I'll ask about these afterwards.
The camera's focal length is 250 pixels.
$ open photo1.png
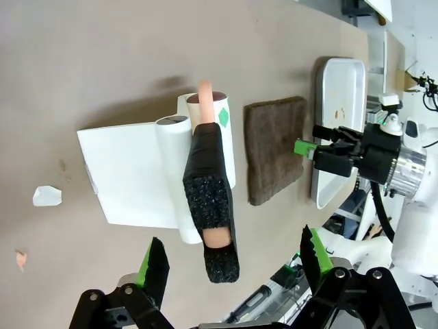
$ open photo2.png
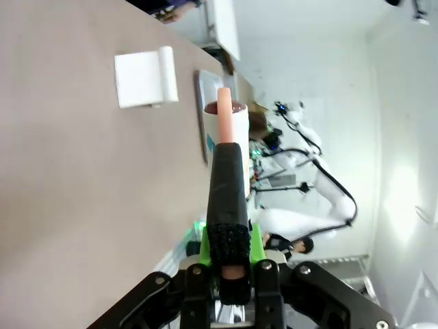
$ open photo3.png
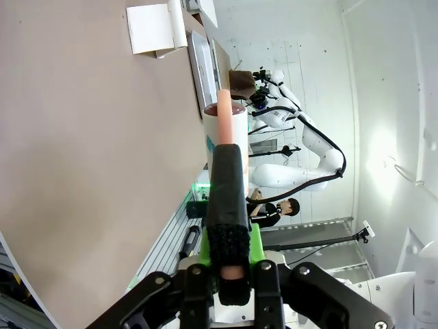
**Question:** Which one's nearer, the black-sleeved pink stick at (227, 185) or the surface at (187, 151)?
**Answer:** black-sleeved pink stick at (227, 185)

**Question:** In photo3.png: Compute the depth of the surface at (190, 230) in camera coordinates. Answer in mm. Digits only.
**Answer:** 1040

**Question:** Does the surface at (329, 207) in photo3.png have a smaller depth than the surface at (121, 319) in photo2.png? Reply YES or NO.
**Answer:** NO

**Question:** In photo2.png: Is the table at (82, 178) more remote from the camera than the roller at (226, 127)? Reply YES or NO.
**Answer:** YES

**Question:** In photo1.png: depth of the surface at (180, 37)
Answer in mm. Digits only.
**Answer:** 236

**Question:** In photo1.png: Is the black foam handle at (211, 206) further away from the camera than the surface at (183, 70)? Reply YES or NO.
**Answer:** NO

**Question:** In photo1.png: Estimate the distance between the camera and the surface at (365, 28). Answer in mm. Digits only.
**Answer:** 2828

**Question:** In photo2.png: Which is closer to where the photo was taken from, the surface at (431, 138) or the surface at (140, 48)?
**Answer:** surface at (140, 48)

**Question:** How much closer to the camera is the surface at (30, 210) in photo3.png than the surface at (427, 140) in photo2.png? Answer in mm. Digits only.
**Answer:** 1929

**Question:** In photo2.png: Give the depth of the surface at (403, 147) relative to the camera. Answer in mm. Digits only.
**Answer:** 2767

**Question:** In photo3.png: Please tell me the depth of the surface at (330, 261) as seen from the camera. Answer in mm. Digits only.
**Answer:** 3539

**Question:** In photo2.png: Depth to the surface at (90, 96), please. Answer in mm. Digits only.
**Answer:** 347

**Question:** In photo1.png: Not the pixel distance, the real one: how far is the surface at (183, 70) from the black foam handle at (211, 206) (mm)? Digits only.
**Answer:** 190

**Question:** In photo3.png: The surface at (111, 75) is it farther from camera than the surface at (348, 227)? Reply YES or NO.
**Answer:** NO

